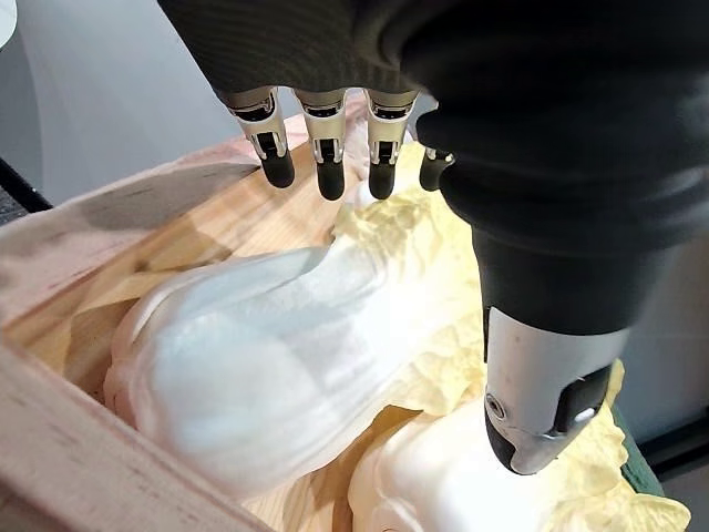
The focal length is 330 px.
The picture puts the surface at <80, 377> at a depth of 109 mm.
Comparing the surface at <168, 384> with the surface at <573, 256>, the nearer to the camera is the surface at <573, 256>.
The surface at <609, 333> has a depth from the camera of 75 mm.
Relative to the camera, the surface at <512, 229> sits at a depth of 62 mm.
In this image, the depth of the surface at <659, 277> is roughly 69 mm.
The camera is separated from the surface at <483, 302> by 88 mm.
